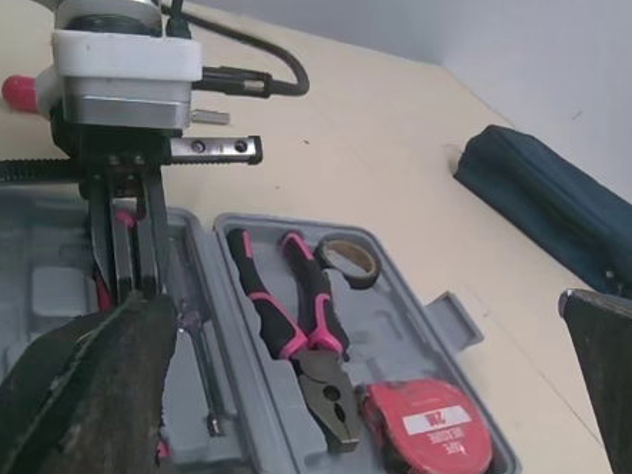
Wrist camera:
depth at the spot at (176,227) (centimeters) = 32.8
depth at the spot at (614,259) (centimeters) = 52.8
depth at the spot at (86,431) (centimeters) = 6.3
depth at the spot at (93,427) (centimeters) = 6.5
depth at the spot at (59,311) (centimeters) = 24.8
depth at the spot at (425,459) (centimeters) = 25.6
